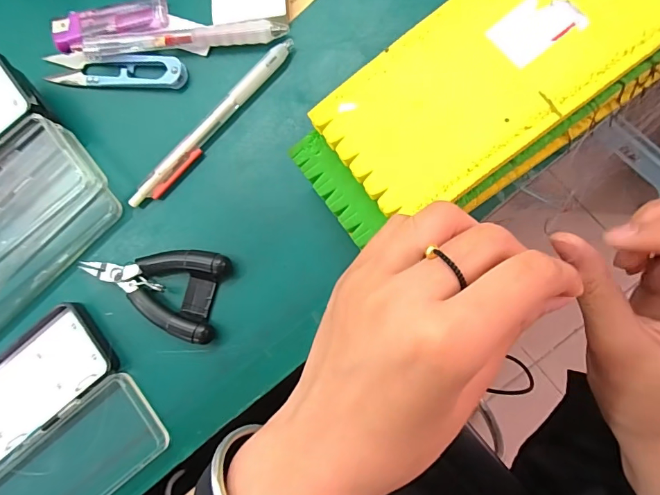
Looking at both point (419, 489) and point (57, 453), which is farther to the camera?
point (419, 489)

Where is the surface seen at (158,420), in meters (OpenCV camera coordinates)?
(-0.104, 0.104, 0.261)

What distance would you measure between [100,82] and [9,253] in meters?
0.125

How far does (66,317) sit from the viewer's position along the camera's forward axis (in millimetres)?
272

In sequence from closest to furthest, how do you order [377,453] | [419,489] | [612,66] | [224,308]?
[377,453] → [612,66] → [224,308] → [419,489]

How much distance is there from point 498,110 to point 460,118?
0.017 m

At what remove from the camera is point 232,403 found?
0.260 metres

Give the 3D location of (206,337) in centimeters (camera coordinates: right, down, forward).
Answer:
(-7.3, 5.4, 25.8)

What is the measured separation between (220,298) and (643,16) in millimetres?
260

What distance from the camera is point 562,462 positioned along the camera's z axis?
46.7 centimetres

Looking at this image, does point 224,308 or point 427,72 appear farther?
point 224,308

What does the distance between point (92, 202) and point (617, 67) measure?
293 millimetres

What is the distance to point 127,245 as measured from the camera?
10.92 inches

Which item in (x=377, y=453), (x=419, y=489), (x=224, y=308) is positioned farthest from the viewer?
(x=419, y=489)

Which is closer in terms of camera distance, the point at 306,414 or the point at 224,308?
the point at 306,414

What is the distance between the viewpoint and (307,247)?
26.5cm

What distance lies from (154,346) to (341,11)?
244 mm

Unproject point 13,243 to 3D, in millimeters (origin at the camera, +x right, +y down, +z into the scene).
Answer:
(-191, -2, 260)

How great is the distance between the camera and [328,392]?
17.3 cm

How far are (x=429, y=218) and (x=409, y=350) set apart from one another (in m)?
0.057

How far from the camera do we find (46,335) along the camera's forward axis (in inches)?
10.78

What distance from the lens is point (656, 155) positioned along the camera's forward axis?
804mm

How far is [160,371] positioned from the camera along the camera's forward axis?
10.73 inches
